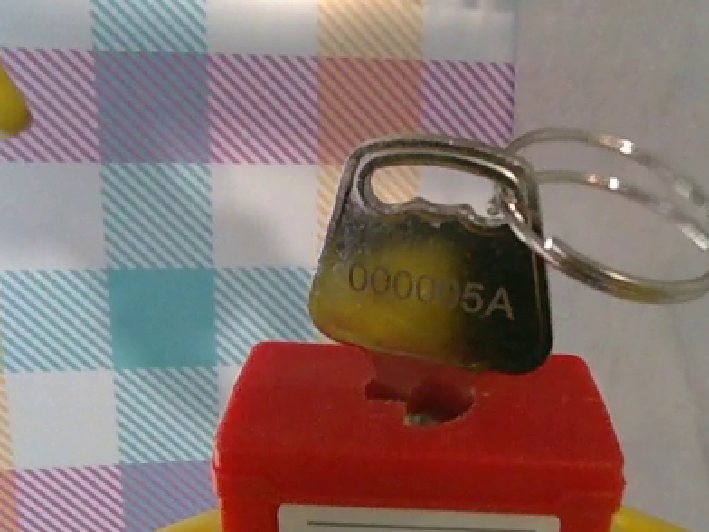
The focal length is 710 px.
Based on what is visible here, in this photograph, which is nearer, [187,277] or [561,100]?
[561,100]

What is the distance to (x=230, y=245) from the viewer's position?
612 mm

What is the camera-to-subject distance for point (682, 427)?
33.4 centimetres

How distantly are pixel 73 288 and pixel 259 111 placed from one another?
0.21 m

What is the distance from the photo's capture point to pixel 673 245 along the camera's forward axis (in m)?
0.34

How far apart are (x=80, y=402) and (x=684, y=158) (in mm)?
521

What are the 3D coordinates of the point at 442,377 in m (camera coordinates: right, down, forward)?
(0.009, 0.011, 0.071)

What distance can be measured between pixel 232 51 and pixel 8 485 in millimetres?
420

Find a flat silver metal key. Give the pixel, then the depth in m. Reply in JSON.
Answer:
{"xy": [433, 294], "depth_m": 0.070}

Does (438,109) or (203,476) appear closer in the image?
(438,109)

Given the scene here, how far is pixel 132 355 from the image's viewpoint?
62.2 cm

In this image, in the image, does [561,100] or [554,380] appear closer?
[554,380]

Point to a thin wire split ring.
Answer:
[632, 212]

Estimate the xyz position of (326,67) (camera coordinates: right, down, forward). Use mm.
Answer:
(-22, -163, 590)

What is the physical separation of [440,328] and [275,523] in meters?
0.02

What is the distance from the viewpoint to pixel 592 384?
7.3 cm

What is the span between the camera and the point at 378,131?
1.976 feet

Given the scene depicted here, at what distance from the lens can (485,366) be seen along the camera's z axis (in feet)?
0.23

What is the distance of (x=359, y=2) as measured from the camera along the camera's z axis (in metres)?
0.58
